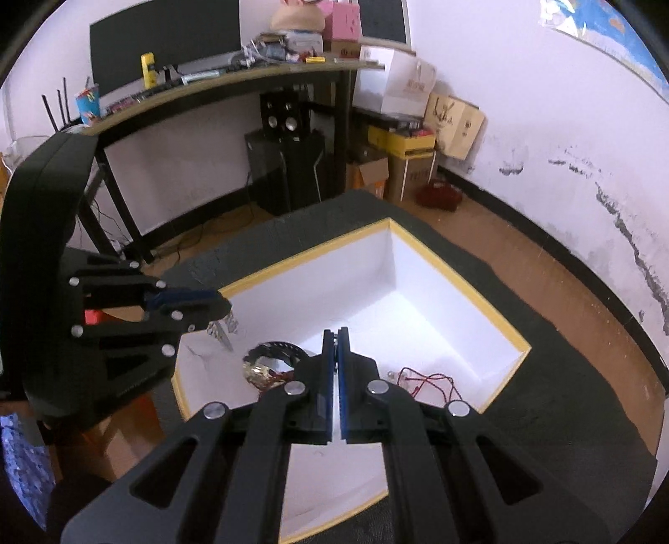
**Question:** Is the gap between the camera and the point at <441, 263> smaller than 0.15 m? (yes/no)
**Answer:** No.

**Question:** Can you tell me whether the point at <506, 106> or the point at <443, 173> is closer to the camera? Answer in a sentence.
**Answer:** Of the point at <506, 106> and the point at <443, 173>, the lower depth value goes to the point at <506, 106>.

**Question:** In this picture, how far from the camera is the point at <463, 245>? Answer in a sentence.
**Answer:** The range from the camera to the point at <463, 245> is 1.154 m.

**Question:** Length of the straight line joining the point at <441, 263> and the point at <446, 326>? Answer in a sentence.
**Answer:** The point at <441, 263> and the point at <446, 326> sit about 0.093 m from each other.

